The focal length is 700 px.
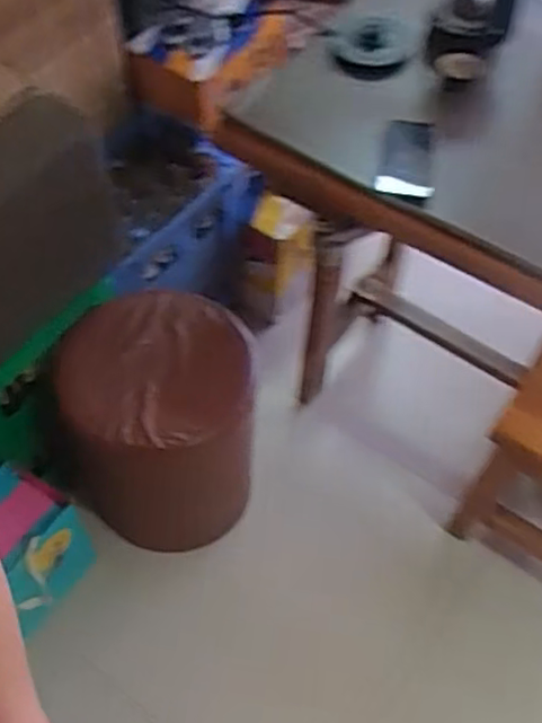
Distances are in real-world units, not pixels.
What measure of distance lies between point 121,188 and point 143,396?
558 mm

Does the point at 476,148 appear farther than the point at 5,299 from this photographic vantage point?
Yes

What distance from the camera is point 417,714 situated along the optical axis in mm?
1842

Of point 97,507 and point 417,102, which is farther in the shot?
point 97,507

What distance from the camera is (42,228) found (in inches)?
43.88

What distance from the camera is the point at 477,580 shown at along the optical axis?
186.9 cm

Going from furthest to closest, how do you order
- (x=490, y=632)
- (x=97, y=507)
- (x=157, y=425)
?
(x=490, y=632) → (x=97, y=507) → (x=157, y=425)

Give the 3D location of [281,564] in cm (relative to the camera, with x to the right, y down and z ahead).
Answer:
(2.9, 60.4, 198.9)

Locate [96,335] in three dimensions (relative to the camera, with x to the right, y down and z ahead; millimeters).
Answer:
(-323, -40, 1290)

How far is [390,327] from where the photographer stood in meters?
1.833

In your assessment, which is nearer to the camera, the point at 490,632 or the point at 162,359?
the point at 162,359

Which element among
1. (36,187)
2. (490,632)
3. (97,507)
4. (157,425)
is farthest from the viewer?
(490,632)

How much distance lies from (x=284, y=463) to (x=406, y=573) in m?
0.465

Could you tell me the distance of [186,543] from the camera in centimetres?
153.0

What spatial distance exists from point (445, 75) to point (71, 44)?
0.634 m

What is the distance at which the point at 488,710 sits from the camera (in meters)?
1.817

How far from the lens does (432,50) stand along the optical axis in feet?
4.480

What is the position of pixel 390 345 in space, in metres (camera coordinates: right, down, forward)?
(0.297, -0.024, 1.839)

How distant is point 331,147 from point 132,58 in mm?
540

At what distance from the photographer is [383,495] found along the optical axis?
1881mm

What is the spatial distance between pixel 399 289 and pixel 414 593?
0.838m

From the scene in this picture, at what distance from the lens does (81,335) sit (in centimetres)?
129.2

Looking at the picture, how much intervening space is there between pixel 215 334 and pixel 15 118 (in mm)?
492
